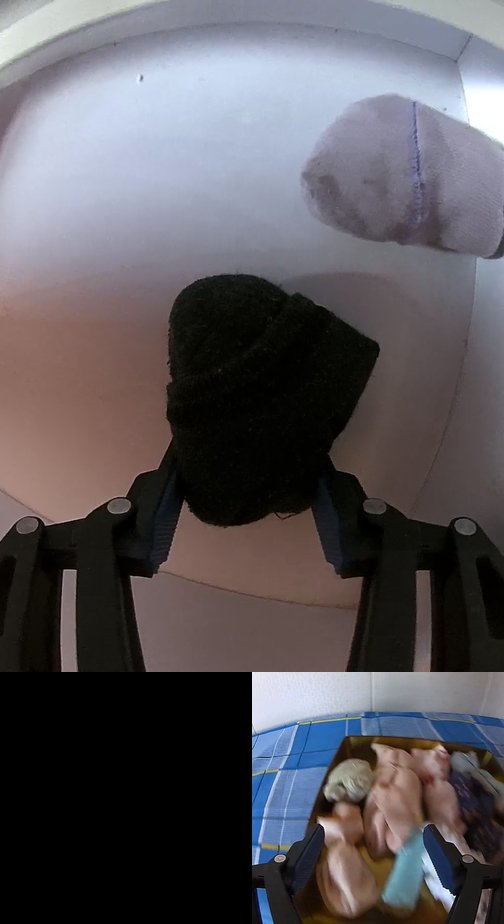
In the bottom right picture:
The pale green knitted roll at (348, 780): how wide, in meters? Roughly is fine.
Approximately 0.06 meters.
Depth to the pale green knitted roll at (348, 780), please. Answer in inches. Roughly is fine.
Approximately 7 inches.
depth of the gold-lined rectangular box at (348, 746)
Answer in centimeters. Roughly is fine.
Approximately 27 centimeters.
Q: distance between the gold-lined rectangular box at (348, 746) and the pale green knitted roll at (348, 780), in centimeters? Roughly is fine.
Approximately 10 centimeters.
